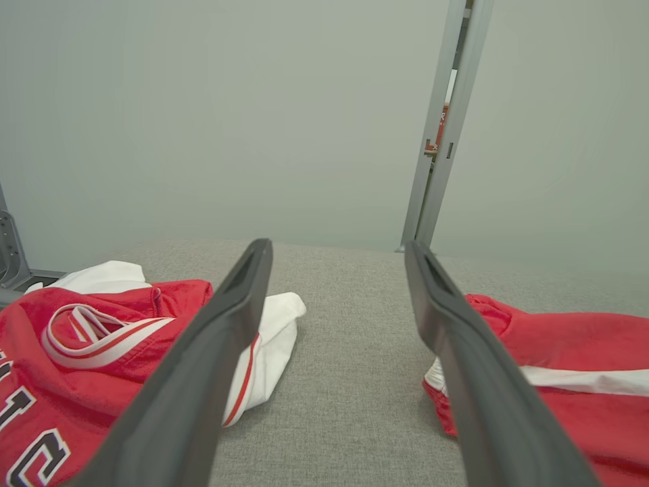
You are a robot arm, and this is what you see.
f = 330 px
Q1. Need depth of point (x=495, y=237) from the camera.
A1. 815 mm

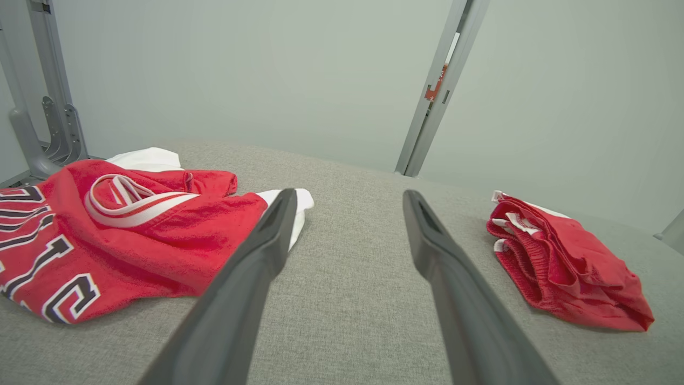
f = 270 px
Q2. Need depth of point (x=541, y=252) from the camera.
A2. 264 mm

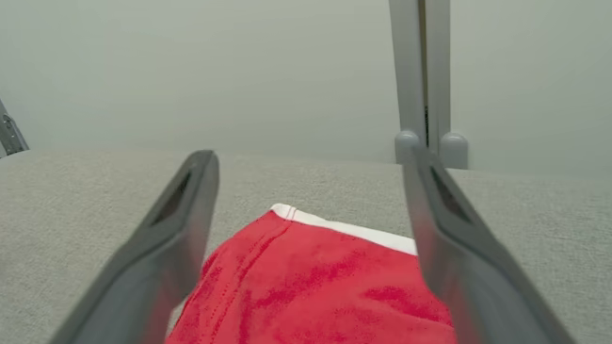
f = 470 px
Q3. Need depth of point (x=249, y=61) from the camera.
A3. 755 mm

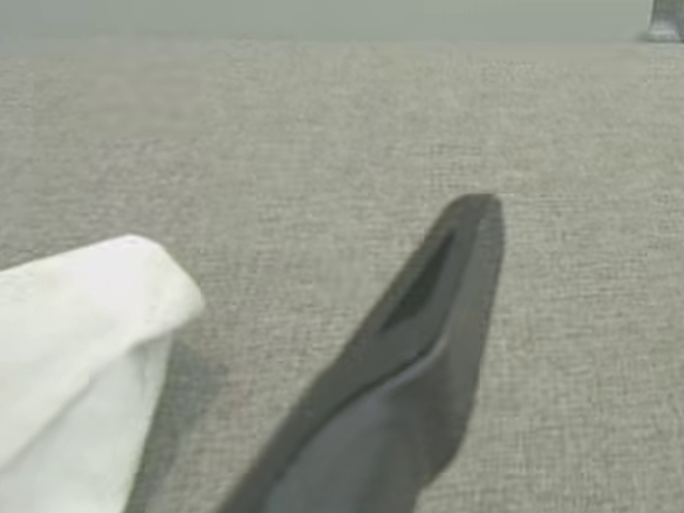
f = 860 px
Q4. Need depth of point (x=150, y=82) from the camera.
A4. 367 mm

